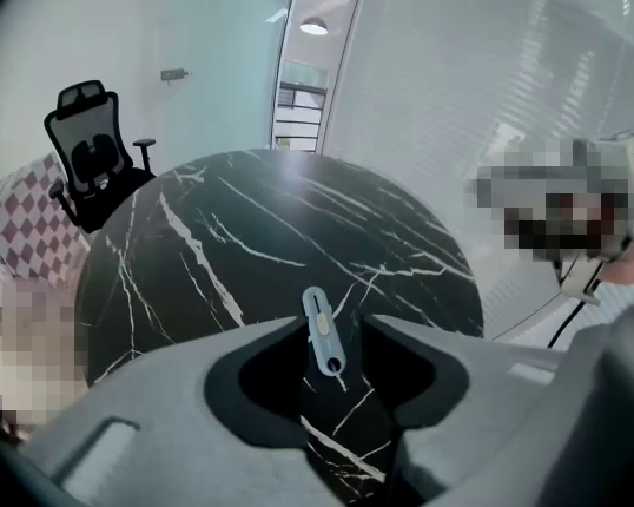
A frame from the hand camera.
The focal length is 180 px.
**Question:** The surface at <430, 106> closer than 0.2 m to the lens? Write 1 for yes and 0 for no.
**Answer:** 0

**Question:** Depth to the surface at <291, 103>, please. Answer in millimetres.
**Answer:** 1574 mm.

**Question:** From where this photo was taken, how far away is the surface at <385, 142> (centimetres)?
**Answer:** 54.2 cm.

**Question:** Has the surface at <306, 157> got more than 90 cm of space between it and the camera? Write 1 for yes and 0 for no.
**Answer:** 0

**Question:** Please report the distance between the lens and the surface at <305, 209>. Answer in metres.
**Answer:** 0.364 m.

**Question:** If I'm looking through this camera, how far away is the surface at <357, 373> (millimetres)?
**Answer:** 184 mm.

